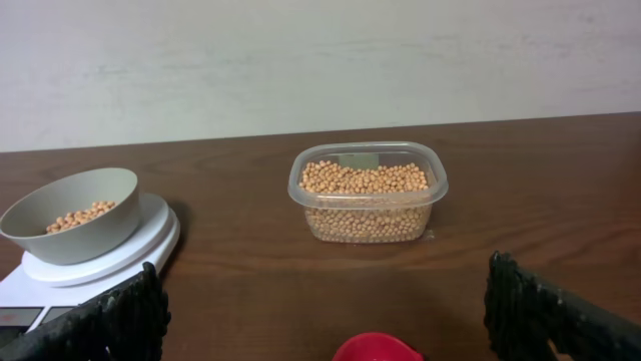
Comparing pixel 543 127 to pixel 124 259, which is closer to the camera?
pixel 124 259

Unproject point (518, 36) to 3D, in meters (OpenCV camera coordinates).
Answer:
(0.328, -0.231, 0.525)

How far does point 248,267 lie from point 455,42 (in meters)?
0.477

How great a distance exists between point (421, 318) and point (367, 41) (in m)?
0.436

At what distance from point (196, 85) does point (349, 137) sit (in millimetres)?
291

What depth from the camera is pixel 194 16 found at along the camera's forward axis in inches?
20.84

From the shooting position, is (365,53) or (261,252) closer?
(261,252)

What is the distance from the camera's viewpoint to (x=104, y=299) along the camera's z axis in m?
0.078

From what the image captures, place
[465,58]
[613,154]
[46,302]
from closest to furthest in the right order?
[46,302]
[613,154]
[465,58]

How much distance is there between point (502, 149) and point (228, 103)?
1.546 ft

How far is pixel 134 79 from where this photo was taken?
0.587 m

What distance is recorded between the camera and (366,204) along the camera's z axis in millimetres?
302

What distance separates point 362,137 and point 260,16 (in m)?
0.262

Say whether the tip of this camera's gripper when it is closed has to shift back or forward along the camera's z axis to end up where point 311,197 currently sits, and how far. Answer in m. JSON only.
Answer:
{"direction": "forward", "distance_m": 0.216}

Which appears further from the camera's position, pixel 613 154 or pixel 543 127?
pixel 543 127

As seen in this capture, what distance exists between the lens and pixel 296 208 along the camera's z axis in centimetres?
41.9

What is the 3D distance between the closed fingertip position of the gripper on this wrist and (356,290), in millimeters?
219

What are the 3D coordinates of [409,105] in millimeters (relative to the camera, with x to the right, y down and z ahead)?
(167, -132, 590)

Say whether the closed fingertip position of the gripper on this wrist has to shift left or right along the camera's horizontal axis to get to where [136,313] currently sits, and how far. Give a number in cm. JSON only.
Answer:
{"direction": "left", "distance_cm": 4.7}

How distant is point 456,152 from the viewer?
0.507 meters

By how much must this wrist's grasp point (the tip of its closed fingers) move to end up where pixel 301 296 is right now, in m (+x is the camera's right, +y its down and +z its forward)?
(-0.014, 0.074, 0.206)

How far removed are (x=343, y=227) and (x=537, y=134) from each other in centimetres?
41.0

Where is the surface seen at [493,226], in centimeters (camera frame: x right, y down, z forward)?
(19.4, 5.2, 35.6)

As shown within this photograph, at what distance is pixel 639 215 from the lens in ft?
1.148

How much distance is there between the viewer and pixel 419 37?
1.745ft

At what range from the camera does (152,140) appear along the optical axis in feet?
2.128

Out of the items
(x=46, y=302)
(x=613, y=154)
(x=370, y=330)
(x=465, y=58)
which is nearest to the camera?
(x=370, y=330)
